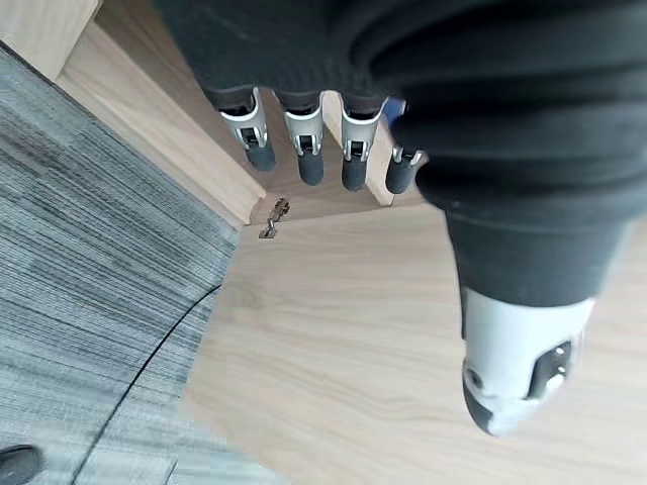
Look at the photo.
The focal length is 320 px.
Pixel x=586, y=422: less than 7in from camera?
no
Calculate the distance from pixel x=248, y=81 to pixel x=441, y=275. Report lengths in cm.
Straight line: 39.8cm.
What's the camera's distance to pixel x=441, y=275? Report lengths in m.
Roughly 0.433m from the viewpoint.
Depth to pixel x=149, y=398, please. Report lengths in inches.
Pixel x=149, y=398 sits about 25.6in away.
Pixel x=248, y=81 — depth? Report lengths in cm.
Its depth is about 8.1cm.
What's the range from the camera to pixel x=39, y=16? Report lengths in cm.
It's roughly 43.8cm from the lens.
